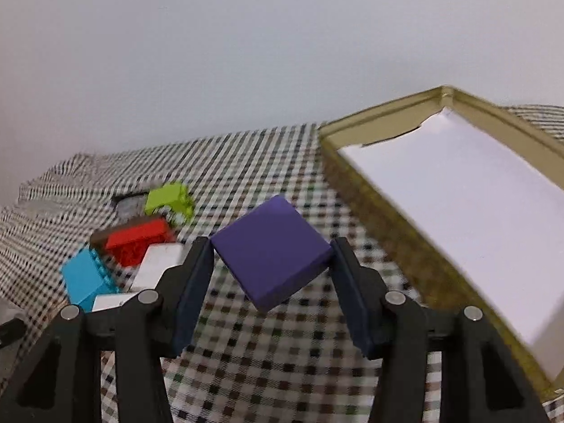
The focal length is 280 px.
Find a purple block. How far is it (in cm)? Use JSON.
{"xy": [272, 250], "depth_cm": 10.7}
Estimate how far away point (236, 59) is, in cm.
35.6
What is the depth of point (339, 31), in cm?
30.9
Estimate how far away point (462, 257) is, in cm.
15.4
